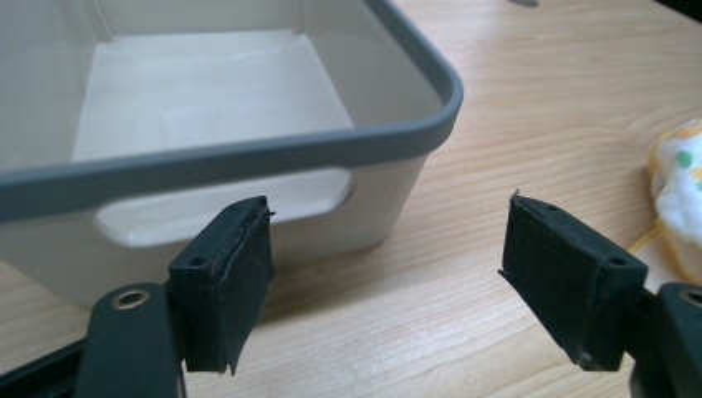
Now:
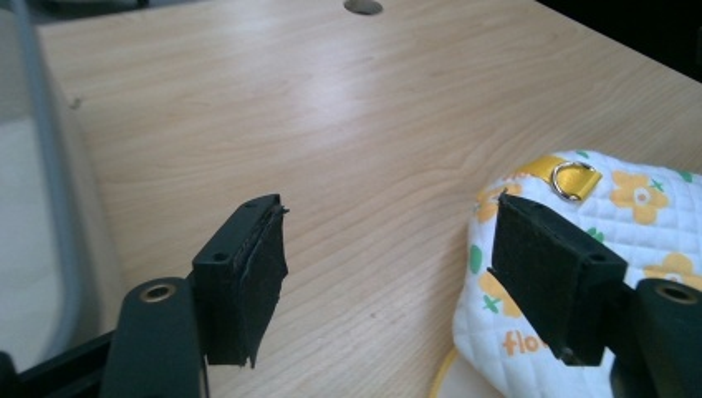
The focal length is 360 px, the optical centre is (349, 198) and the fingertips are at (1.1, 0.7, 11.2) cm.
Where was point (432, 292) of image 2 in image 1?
[612, 208]
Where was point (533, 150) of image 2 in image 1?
[696, 130]
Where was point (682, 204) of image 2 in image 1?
out of view
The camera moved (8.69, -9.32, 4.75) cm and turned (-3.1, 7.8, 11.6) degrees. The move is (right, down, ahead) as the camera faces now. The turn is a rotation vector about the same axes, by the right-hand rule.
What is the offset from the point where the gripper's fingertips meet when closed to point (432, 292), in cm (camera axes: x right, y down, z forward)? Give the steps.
In image 1: (612, 208)
Lens distortion: small
Without the rotation = (612, 208) rotated by (3.1, -7.8, -11.6) degrees = (539, 144)
Disparity in y = 144 − 292 = -148 px
Pixels from centre = 144 − 198 = -54 px
Depth = (focal length × move down − pixels from centre × move ahead) / disparity = (360 × (-9.32) − (-54) × 4.75) / (-148) = (-3355.2 − (-256.5)) / (-148) = -3098.7 / (-148) = 20.9 cm
Right of the camera = (x − centre x) × depth / focal length = (432 − 349) × 20.9 / 360 = 4.8 cm
Down from the camera = (y − centre y) × depth / focal length = (292 − 198) × 20.9 / 360 = 5.5 cm
From the fingertips = (right, down, depth) − fingertips = (4.8, 5.5, 20.9) − (1.1, 0.7, 11.2) = (3.7, 4.8, 9.7) cm
Between the fingers? no
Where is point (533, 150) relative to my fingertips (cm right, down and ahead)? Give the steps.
In image 1: (696, 130)
Lens distortion: small
Without the rotation = (696, 130) rotated by (3.1, -7.8, -11.6) degrees = (597, 60)
Disparity in y = 60 − 150 = -90 px
Pixels from centre = 60 − 198 = -138 px
Depth = (focal length × move down − pixels from centre × move ahead) / disparity = (360 × (-9.32) − (-138) × 4.75) / (-90) = (-3355.2 − (-655.5)) / (-90) = -2699.7 / (-90) = 30.0 cm
Right of the camera ≈ 15.5 cm
Down from the camera ≈ -4.0 cm
From the fingertips = (right, down, depth) − fingertips = (15.5, -4.0, 30.0) − (1.1, 0.7, 11.2) = (14.4, -4.7, 18.8) cm
Between the fingers? no
